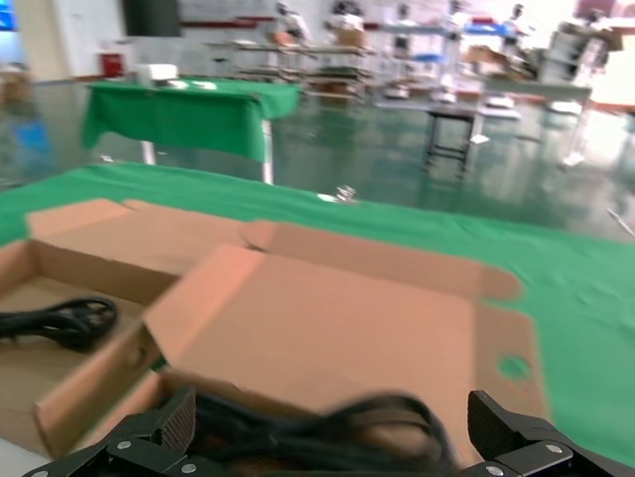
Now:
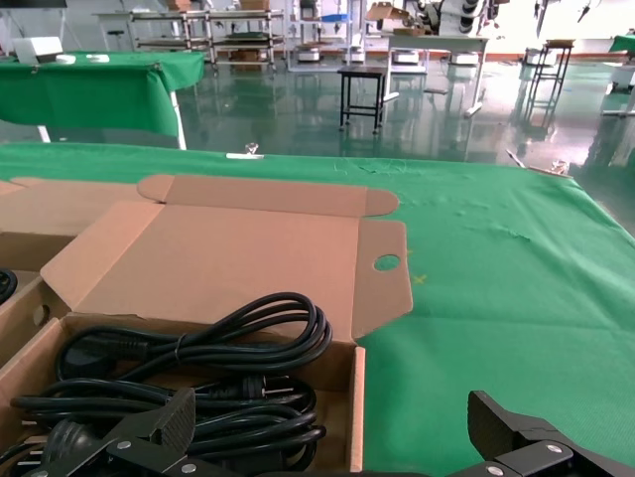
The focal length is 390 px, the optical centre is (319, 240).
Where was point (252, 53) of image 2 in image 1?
[340, 86]
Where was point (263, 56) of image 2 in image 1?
[351, 89]
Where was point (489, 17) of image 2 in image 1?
[597, 65]
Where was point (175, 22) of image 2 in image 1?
[272, 53]
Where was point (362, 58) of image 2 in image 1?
[450, 98]
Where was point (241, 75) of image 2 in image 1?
[327, 106]
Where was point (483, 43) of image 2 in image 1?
[588, 92]
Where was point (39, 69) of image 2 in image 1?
[152, 91]
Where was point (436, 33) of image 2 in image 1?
[535, 79]
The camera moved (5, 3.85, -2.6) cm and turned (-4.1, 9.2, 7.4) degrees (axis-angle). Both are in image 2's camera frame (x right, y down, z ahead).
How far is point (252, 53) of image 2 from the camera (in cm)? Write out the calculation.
Match in image 1: (340, 86)
Lens distortion: small
With the camera's turn undone = (340, 86) rotated by (4.1, -9.2, -7.4) degrees = (254, 54)
Shift in x = 254 − 252 = 2 px, too small to triangulate
Depth by eye ≈ 531.9 cm
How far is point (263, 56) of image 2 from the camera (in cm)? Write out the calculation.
Match in image 1: (351, 89)
Lens distortion: small
With the camera's turn undone = (351, 89) rotated by (4.1, -9.2, -7.4) degrees = (266, 56)
Shift in x = 266 − 263 = 3 px, too small to triangulate
Depth by eye ≈ 531.3 cm
